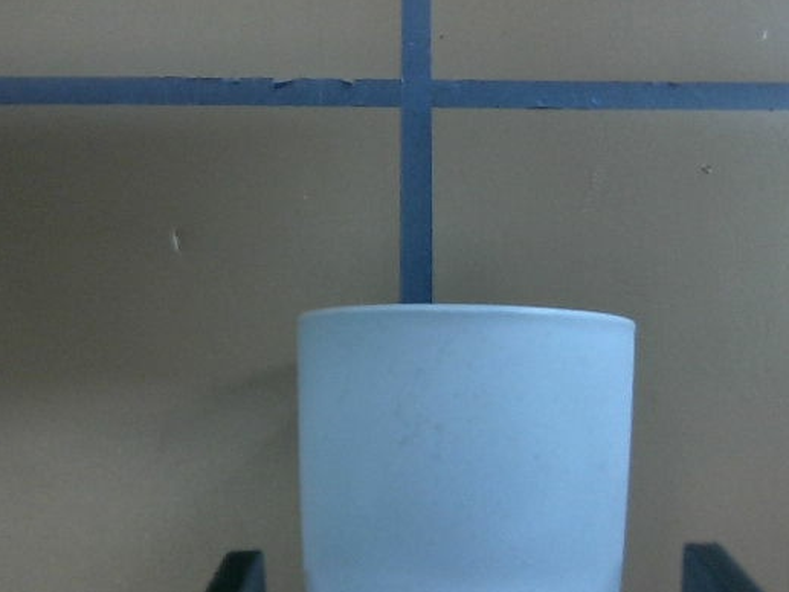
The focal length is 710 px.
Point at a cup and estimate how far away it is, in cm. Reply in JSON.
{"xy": [466, 427], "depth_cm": 12.8}
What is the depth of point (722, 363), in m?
0.210
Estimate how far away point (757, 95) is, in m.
0.228
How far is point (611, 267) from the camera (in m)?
0.215
